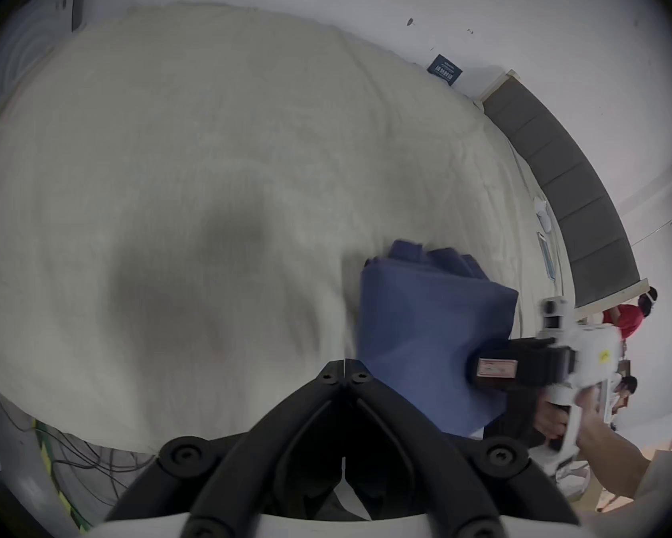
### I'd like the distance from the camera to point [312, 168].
I'd say 19.3 centimeters.

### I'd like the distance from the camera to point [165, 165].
I'd say 13.8 centimeters.

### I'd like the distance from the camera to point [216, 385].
I'd say 12.3 centimeters.

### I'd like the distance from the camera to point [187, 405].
I'd say 11.2 centimeters.

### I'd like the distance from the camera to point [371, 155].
I'd say 23.6 centimeters.

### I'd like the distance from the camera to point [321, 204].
I'd say 18.6 centimeters.

